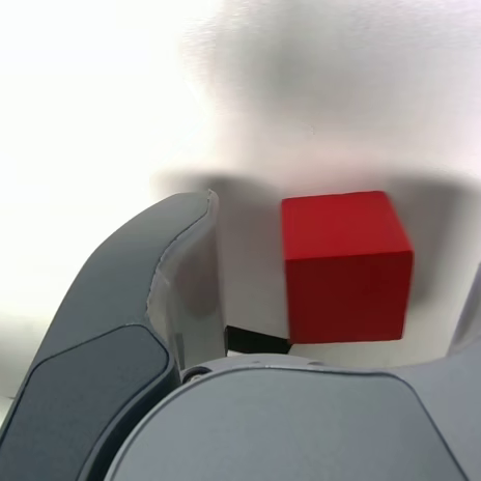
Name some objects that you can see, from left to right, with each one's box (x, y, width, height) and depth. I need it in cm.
- black plastic part: [226, 326, 65, 29]; 20.7 cm
- red cube: [282, 192, 132, 152]; 11.8 cm

